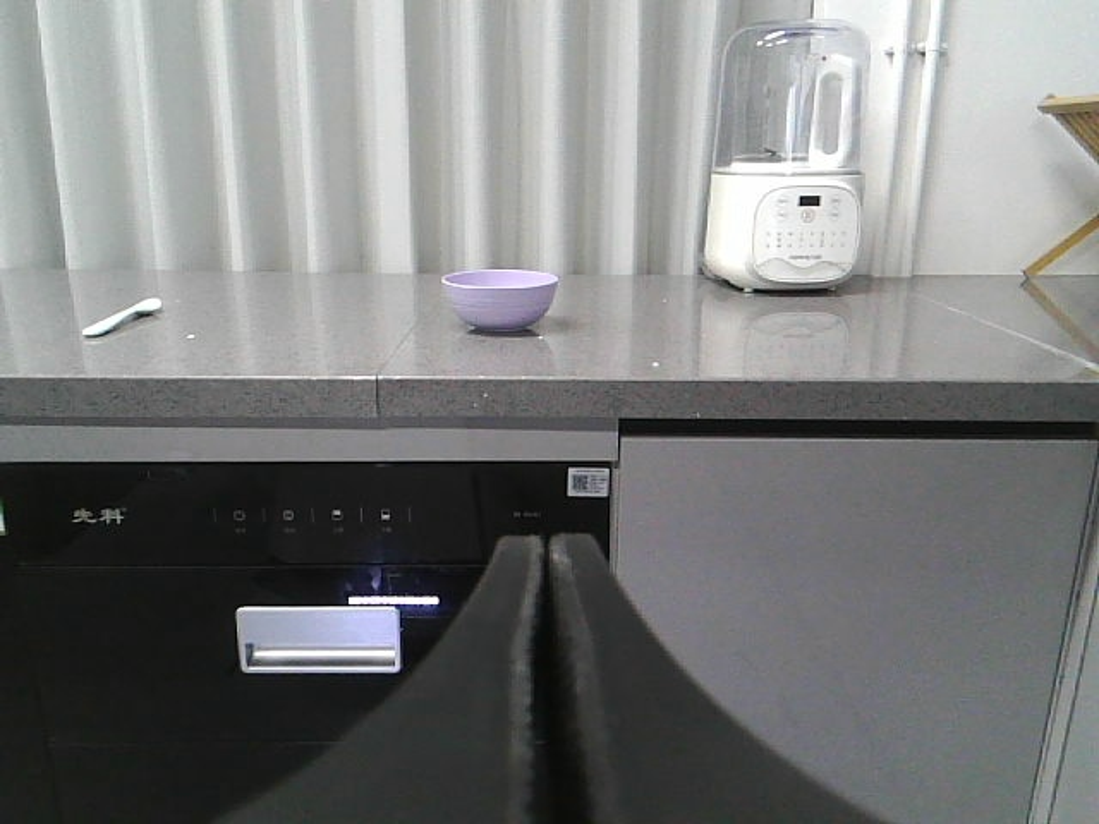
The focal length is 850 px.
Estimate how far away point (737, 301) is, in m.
1.153
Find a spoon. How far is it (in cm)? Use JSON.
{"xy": [150, 304], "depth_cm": 104.2}
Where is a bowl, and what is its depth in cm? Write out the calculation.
Pixel: (490, 299)
Edges: (450, 300), (552, 300)
Apparent size = 552 - 450 = 102 px
Physical size ~ 11.1 cm
Depth = focal length * physical size / apparent size = 850 * 11.1 / 102 = 92.5 cm
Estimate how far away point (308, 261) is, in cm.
140.2
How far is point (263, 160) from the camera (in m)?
1.367
